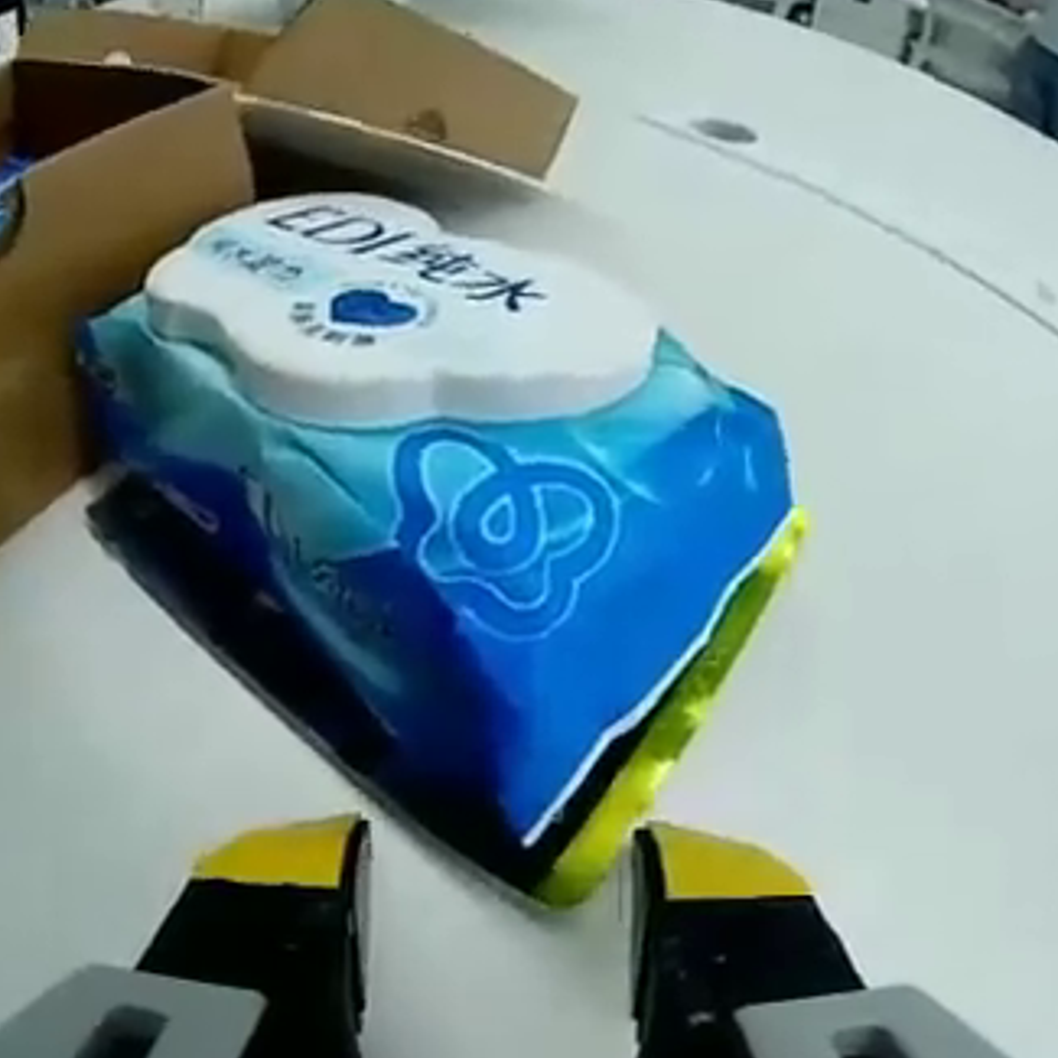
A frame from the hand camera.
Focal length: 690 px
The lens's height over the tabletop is 0.136 m.
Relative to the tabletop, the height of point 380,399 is 0.070 m.
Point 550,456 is 0.062 m above the tabletop.
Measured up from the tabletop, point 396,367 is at 0.073 m.
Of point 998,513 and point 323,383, point 998,513 is lower.
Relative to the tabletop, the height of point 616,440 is 0.060 m.
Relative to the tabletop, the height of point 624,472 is 0.058 m.
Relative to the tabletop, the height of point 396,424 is 0.066 m.
